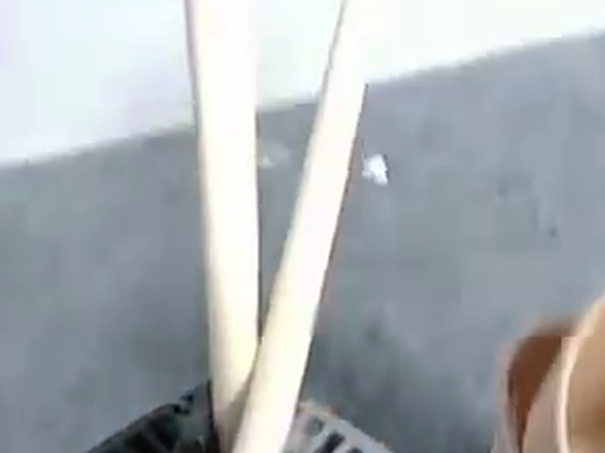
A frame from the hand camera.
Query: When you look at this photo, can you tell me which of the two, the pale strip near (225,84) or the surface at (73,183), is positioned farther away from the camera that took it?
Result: I'd go with the surface at (73,183).
